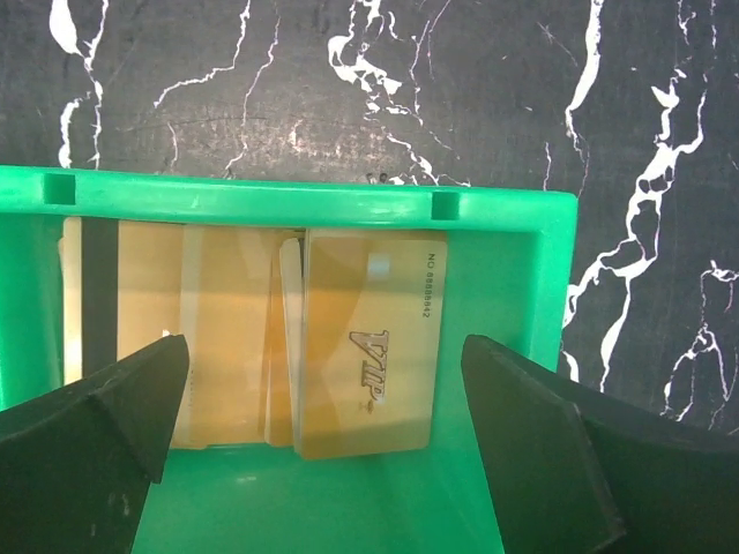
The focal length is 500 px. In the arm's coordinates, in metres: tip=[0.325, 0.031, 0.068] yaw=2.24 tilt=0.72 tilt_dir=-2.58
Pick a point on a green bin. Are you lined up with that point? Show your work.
Green bin: at (245, 499)
Going straight down, the gripper lands at: (298, 314)
Error right in the picture ~ -0.021 m
Error up in the picture ~ -0.061 m
Picture right, in the arm's axes = (cos(yaw), sin(yaw)) = (cos(2.24), sin(2.24)) = (-0.620, 0.784)
Picture up, in the arm's axes = (-sin(yaw), cos(yaw)) = (-0.784, -0.620)
Move = error right * picture right + error up * picture up = -0.021 * (-0.620, 0.784) + (-0.061) * (-0.784, -0.620) = (0.061, 0.021) m
Target = tip + move = (0.325, 0.031) + (0.061, 0.021) = (0.386, 0.052) m
Length of the move = sqrt(0.061**2 + 0.021**2) = 0.065 m
Lined up (within 0.02 m)? 0.065 >= 0.02, so no
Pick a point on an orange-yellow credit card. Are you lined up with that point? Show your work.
Orange-yellow credit card: at (374, 270)
Going straight down, the gripper lands at: (298, 314)
Error right in the picture ~ 0.028 m
Error up in the picture ~ 0.016 m
Picture right, in the arm's axes = (cos(yaw), sin(yaw)) = (cos(2.24), sin(2.24)) = (-0.620, 0.784)
Picture up, in the arm's axes = (-sin(yaw), cos(yaw)) = (-0.784, -0.620)
Move = error right * picture right + error up * picture up = 0.028 * (-0.620, 0.784) + 0.016 * (-0.784, -0.620) = (-0.030, 0.012) m
Target = tip + move = (0.325, 0.031) + (-0.030, 0.012) = (0.295, 0.043) m
Length of the move = sqrt((-0.030)**2 + 0.012**2) = 0.032 m
Lined up (within 0.02 m)? 0.032 >= 0.02, so no
